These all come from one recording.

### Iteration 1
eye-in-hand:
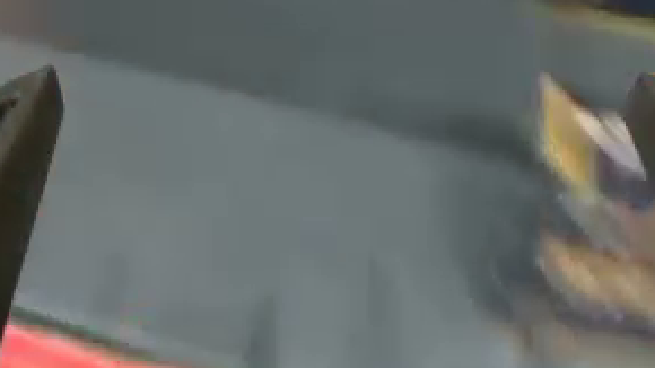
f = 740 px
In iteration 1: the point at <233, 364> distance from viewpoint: 29.0 cm.

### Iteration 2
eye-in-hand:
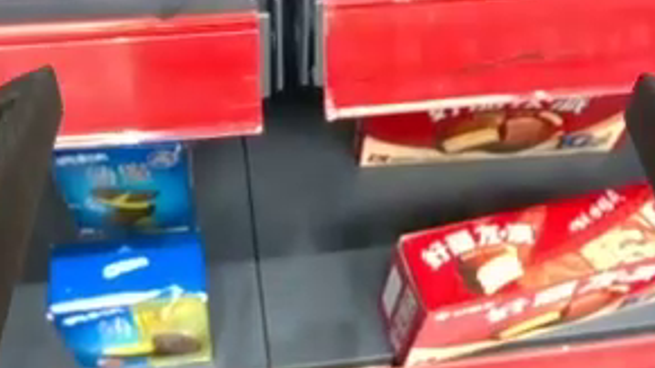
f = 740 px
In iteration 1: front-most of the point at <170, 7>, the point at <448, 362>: The point at <448, 362>.
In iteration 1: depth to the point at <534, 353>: 29.8 cm.
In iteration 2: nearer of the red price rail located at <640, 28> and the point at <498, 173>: The red price rail located at <640, 28>.
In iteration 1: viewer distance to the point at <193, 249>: 31.8 cm.
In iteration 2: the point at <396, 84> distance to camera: 22.6 cm.
